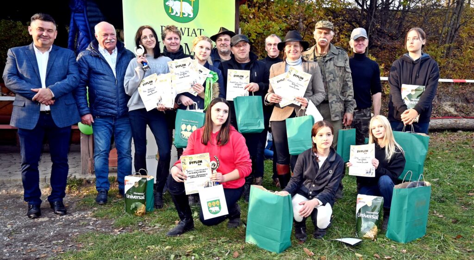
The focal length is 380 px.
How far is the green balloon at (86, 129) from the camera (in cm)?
530.1
